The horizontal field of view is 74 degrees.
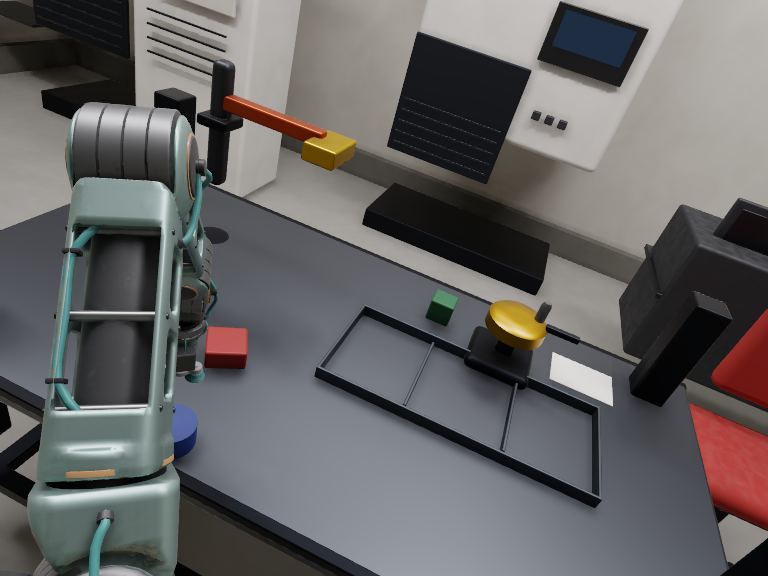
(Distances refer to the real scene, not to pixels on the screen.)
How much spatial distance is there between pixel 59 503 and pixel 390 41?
411.7cm

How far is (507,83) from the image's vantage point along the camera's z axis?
2.96 m

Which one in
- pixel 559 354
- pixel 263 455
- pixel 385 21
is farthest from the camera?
pixel 385 21

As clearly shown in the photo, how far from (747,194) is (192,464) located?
4.05m

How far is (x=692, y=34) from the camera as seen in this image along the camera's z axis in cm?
325.9

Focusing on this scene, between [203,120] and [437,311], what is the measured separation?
2.674ft

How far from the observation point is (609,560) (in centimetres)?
99.2

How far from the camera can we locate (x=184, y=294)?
0.67m

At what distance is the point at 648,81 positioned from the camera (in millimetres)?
3457

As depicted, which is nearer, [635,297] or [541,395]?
[541,395]

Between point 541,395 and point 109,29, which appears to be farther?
point 109,29

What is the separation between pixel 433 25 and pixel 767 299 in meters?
2.24

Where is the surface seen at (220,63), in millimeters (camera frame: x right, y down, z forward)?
(-406, -557, 1259)

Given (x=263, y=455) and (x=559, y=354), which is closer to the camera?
(x=263, y=455)

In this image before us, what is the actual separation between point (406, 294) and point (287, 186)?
2.65 meters

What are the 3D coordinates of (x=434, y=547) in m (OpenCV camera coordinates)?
(0.092, 0.472, 0.922)

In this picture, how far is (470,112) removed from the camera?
310.7 cm

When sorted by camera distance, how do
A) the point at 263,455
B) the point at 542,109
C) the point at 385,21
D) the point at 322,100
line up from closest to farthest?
the point at 263,455 < the point at 542,109 < the point at 385,21 < the point at 322,100

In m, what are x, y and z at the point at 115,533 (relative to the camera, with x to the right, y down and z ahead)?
(-0.183, 0.168, 0.346)

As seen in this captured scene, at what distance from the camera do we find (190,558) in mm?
1621

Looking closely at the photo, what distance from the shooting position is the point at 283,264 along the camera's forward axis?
1.53 m

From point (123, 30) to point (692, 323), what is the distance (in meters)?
3.76

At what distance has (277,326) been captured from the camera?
1.30m
